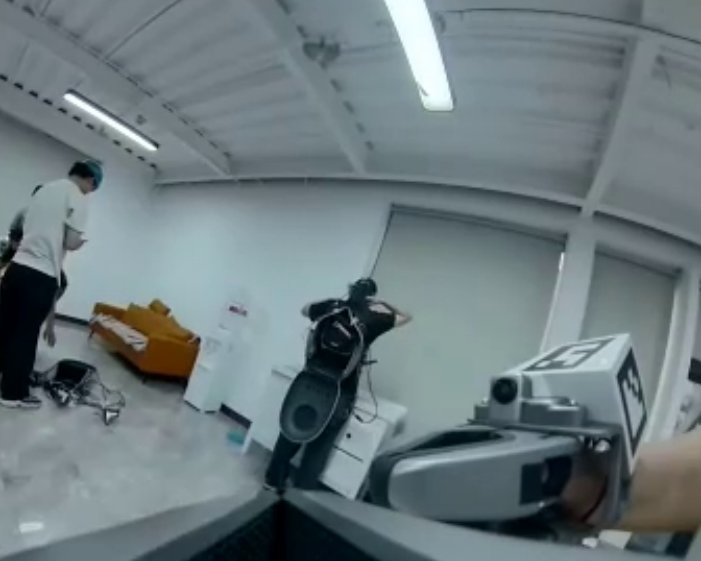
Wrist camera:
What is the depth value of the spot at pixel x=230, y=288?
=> Roughly 3.45 metres from the viewpoint.
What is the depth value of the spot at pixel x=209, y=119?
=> Roughly 3.10 metres from the viewpoint.
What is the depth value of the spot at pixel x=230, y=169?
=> Roughly 3.84 metres from the viewpoint.
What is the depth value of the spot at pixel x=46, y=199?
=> Roughly 1.30 metres from the viewpoint.
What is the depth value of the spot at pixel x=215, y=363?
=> Roughly 2.80 metres from the viewpoint.
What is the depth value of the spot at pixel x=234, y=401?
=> Roughly 2.95 metres from the viewpoint.
